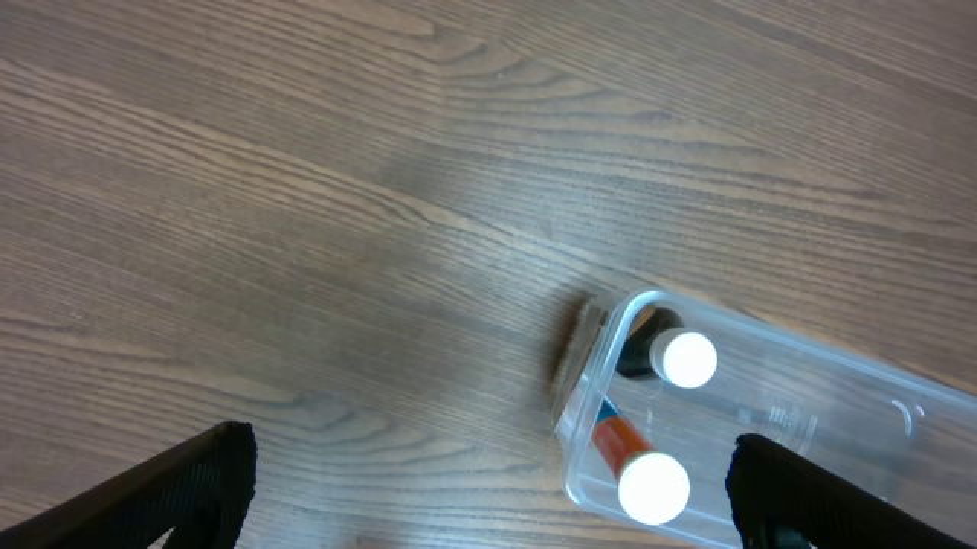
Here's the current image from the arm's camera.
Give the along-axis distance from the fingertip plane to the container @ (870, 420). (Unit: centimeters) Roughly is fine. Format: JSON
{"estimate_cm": 24}
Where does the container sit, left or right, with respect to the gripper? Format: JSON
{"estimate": "right"}
